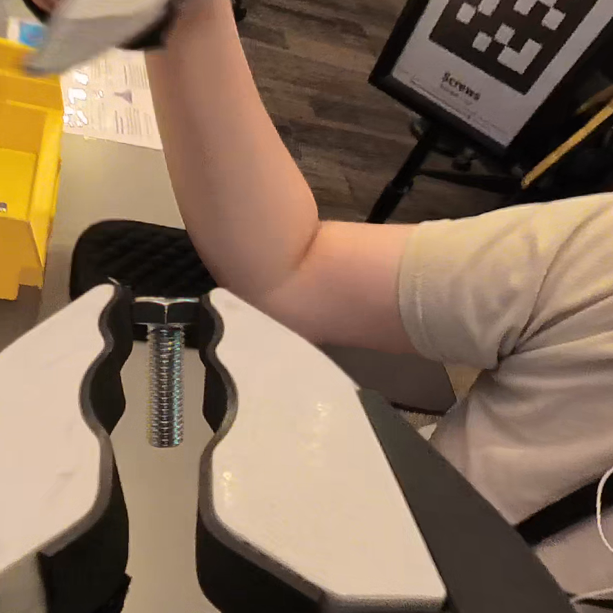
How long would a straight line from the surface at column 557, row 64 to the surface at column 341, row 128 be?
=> 1598 millimeters.
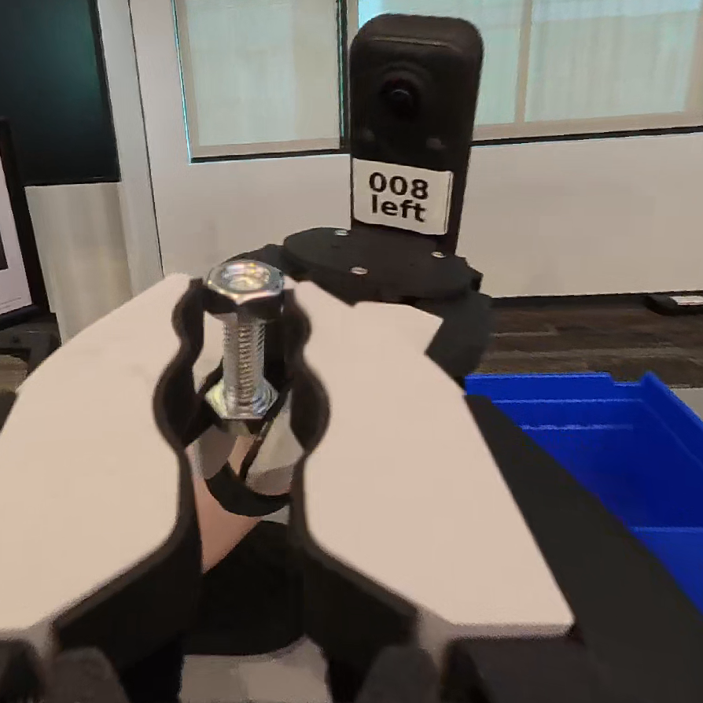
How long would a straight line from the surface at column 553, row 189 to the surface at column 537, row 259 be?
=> 316 millimeters.
